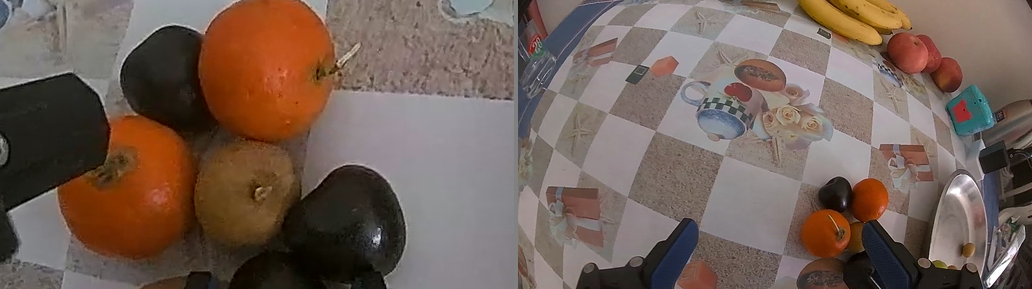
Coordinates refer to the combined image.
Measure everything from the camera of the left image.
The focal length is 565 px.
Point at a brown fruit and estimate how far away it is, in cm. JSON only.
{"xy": [248, 192], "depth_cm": 12.6}
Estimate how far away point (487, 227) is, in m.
0.131
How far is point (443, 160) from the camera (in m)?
0.139
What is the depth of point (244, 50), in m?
0.127
